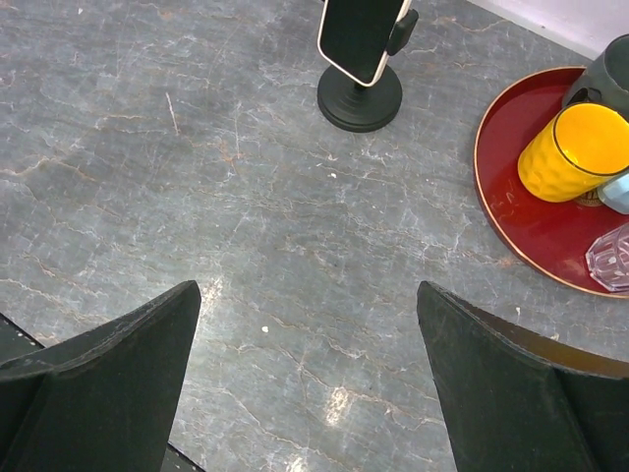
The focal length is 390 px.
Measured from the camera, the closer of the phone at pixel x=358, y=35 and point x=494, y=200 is the phone at pixel x=358, y=35.
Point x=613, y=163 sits 40cm from the camera.
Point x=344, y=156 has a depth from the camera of 49cm.
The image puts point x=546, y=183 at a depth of 43cm.
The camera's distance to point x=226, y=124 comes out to 50cm.
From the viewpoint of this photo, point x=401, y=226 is 46cm away.
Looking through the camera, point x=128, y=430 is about 9cm away.
